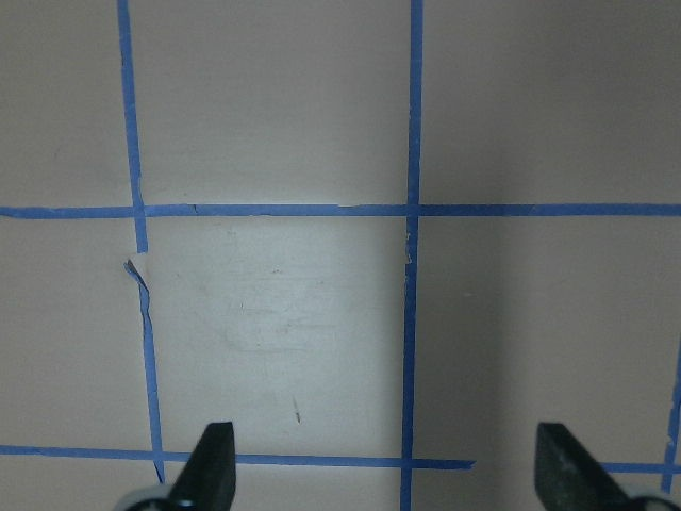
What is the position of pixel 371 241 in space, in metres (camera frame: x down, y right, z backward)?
(-0.012, 0.023, -0.432)

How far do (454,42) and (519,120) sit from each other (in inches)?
3.27

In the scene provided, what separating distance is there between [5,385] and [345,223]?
1.211 feet

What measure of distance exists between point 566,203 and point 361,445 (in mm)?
288

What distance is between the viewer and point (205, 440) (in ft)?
0.43

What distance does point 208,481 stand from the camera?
0.385 feet

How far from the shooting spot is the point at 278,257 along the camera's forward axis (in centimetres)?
43.9

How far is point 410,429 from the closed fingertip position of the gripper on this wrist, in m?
0.33

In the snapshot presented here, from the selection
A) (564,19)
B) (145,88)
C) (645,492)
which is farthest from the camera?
(645,492)

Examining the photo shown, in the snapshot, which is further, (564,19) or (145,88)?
(145,88)

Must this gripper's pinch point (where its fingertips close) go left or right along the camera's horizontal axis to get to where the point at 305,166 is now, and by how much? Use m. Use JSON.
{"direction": "left", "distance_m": 0.046}

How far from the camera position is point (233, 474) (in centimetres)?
14.4

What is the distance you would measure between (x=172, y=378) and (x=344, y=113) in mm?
292

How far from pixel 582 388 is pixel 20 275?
1.730 feet

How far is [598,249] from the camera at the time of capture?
0.42 m

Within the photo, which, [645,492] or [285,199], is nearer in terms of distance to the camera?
[285,199]

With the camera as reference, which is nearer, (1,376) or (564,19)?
(564,19)

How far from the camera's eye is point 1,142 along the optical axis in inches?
17.04

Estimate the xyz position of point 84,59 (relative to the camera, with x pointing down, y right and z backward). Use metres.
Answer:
(-0.166, -0.221, -0.416)

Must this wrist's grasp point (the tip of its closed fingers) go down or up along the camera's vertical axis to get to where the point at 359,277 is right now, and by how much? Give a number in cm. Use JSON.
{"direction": "up", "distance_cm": 3.8}

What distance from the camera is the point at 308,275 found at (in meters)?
0.44

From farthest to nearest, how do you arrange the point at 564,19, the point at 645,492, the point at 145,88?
the point at 645,492 > the point at 145,88 > the point at 564,19

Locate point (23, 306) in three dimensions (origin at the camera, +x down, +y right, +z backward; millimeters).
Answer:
(48, -302, -461)

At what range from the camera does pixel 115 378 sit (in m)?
0.47

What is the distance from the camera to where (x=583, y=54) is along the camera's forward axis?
1.293ft

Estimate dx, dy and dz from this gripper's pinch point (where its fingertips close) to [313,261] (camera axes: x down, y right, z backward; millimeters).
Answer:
(-52, -40, -278)

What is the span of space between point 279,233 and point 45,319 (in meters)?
0.24
